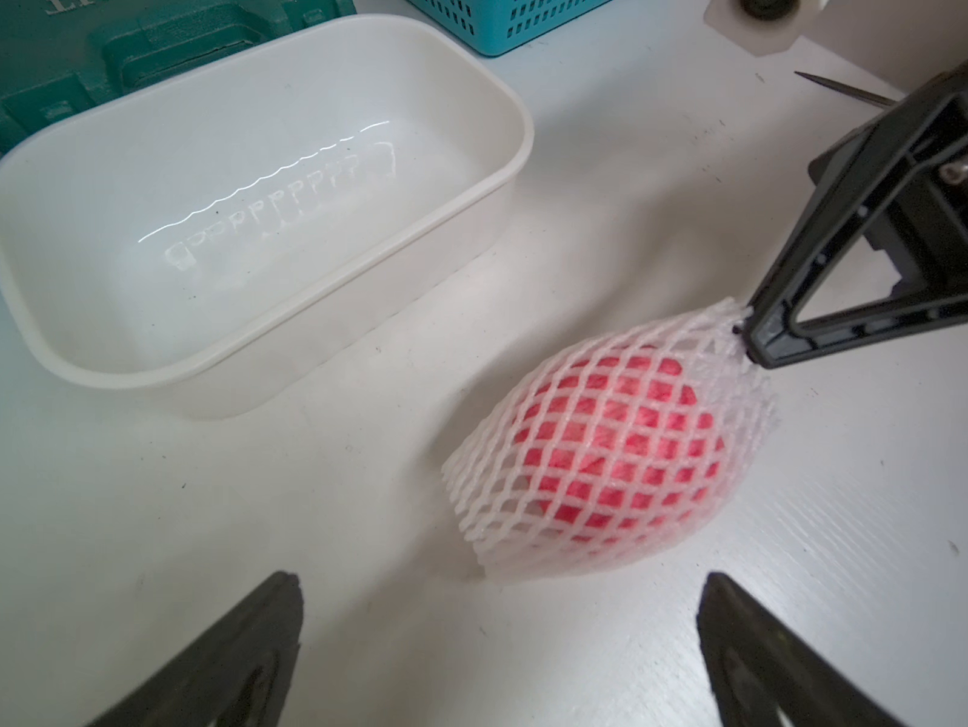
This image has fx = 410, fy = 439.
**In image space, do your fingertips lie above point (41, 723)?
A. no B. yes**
B. yes

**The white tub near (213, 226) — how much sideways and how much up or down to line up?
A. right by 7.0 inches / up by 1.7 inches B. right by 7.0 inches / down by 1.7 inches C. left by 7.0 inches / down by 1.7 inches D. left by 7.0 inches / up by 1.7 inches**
D. left by 7.0 inches / up by 1.7 inches

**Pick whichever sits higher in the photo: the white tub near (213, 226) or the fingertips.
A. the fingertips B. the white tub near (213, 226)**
B. the white tub near (213, 226)

